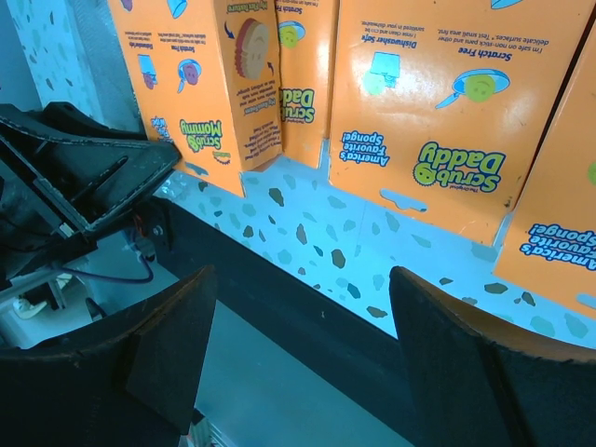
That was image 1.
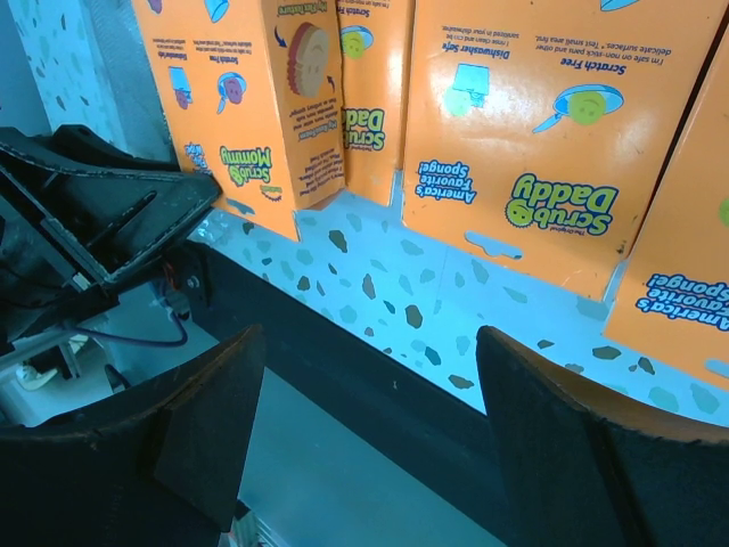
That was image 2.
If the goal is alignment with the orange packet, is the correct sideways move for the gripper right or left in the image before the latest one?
Left.
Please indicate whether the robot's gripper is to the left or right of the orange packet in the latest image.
Right.
